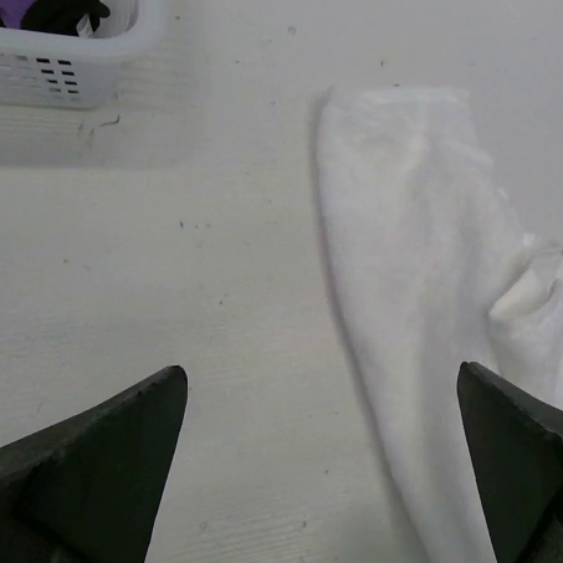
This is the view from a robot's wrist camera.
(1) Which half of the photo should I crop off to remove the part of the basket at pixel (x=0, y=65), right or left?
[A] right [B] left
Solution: [B] left
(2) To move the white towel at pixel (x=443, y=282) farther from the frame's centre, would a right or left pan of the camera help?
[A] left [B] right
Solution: [A] left
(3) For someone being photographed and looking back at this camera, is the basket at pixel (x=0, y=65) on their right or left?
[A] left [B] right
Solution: [B] right
